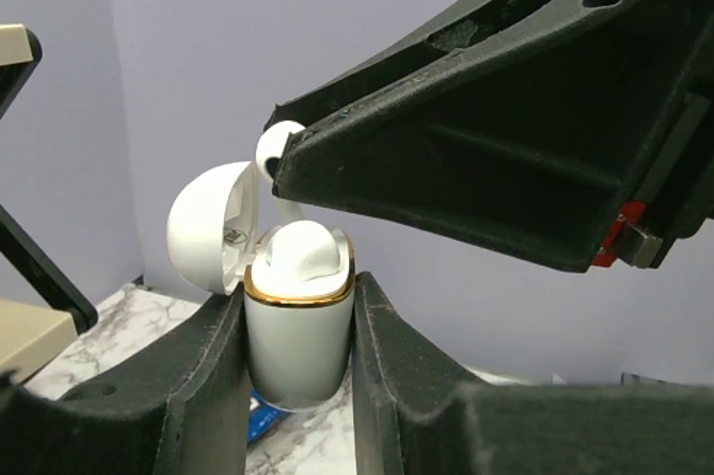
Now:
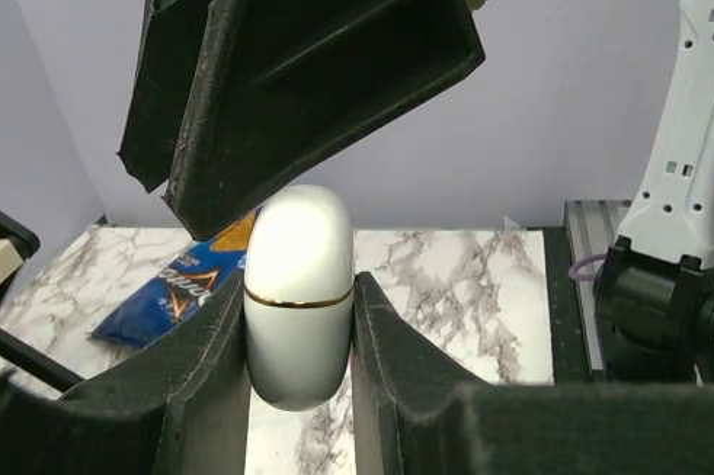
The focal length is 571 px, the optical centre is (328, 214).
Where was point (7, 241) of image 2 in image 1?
[69, 314]
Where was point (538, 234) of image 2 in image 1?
hidden
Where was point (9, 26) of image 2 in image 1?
[104, 81]
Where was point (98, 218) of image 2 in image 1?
[135, 277]
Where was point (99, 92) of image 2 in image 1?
[172, 158]
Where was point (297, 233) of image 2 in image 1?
moved
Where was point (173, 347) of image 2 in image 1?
on the gripper
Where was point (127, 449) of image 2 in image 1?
on the gripper
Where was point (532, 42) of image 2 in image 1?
hidden
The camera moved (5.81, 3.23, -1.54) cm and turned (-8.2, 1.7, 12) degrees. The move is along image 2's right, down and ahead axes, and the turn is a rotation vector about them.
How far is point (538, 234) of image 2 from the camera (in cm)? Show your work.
Same point in image 1: hidden, so can't triangulate
Estimated depth ≈ 72.4 cm
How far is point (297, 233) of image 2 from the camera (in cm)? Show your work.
Same point in image 1: it moved, so can't triangulate
Estimated depth ≈ 11.3 cm
